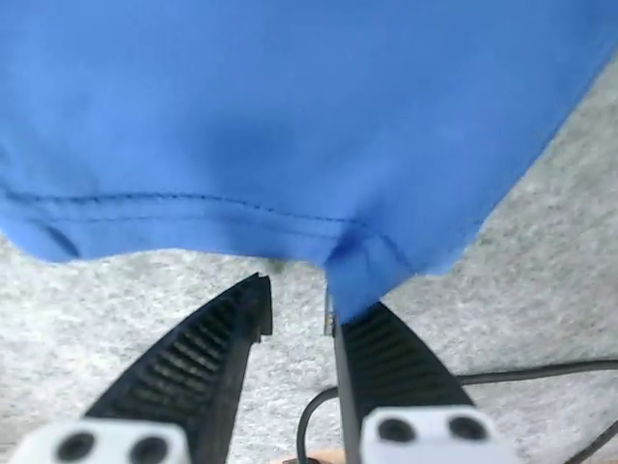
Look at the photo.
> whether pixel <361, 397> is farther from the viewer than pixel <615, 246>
no
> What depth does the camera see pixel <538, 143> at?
10.4cm
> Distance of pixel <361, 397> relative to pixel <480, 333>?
7.8cm
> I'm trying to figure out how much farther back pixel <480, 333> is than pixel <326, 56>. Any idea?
5.5cm
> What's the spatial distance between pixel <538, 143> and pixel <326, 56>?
5.4cm
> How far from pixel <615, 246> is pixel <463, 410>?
7.7cm
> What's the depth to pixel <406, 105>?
10.0cm
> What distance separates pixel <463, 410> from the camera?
8.1cm
